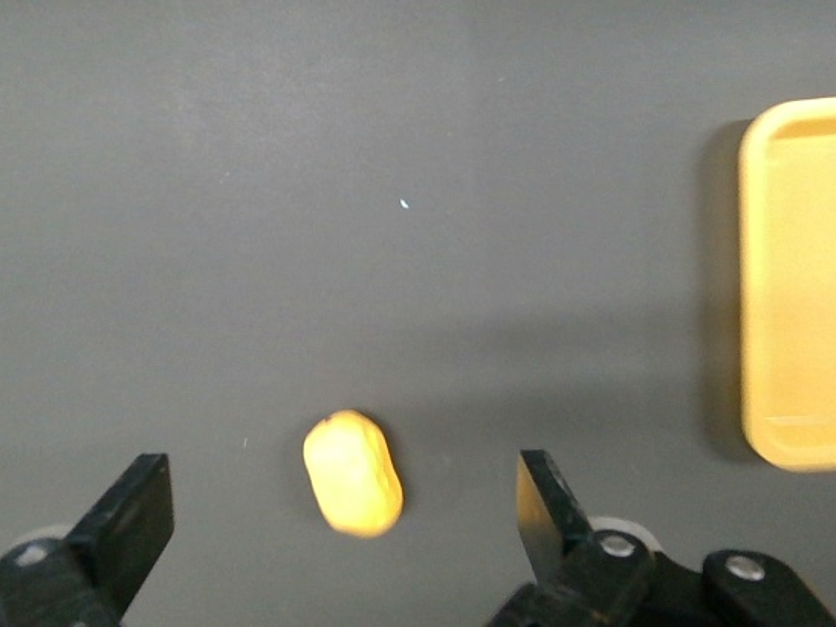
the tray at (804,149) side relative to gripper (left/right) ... right
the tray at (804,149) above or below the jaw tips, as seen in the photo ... above
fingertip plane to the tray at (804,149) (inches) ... 11
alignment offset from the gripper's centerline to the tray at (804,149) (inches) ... right 12, up 5
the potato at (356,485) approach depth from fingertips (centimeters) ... 25
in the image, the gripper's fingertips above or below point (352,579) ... above
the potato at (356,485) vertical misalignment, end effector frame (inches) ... down 5
